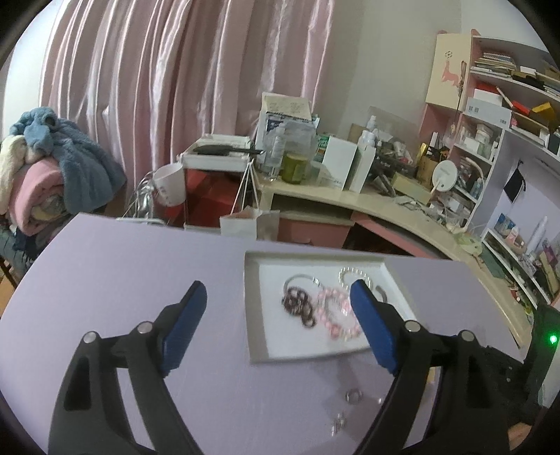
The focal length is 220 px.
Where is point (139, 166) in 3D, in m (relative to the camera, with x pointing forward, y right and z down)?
(0.862, -0.684, -0.305)

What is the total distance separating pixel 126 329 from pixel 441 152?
1.41 m

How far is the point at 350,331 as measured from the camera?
0.930 ft

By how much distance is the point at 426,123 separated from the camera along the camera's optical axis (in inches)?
37.69

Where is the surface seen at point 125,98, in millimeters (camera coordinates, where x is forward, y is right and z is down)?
(660, -705, -597)

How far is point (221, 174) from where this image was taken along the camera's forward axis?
2.665 ft

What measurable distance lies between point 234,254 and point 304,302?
15.3 centimetres

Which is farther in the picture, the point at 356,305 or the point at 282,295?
the point at 282,295

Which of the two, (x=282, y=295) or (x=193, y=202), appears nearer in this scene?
(x=282, y=295)

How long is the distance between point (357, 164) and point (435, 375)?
0.74m

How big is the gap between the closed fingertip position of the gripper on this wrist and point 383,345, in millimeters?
74

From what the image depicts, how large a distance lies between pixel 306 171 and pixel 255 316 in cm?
57.0

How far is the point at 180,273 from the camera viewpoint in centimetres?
31.8

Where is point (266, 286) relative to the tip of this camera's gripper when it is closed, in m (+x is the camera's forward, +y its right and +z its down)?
(0.205, -0.020, 0.058)

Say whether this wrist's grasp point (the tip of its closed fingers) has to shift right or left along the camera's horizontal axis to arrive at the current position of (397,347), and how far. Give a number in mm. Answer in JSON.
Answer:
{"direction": "right", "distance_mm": 45}

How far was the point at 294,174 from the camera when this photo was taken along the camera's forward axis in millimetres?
713

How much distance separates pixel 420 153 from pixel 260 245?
1137 millimetres

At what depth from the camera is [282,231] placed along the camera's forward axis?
787 millimetres

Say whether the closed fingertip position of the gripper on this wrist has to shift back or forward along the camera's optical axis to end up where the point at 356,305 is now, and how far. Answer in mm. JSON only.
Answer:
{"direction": "back", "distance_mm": 26}

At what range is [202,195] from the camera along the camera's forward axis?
659 millimetres

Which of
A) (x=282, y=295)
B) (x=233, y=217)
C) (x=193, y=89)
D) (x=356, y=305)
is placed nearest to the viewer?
(x=356, y=305)

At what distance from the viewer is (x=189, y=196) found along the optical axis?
0.65 metres

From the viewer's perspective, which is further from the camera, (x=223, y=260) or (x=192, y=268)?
(x=223, y=260)

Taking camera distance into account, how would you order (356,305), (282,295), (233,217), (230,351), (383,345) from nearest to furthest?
1. (383,345)
2. (356,305)
3. (230,351)
4. (282,295)
5. (233,217)

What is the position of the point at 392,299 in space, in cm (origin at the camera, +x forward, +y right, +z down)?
(35.3, 21.4, 13.4)

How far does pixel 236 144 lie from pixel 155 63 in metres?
0.55

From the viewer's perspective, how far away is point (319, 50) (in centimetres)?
68.0
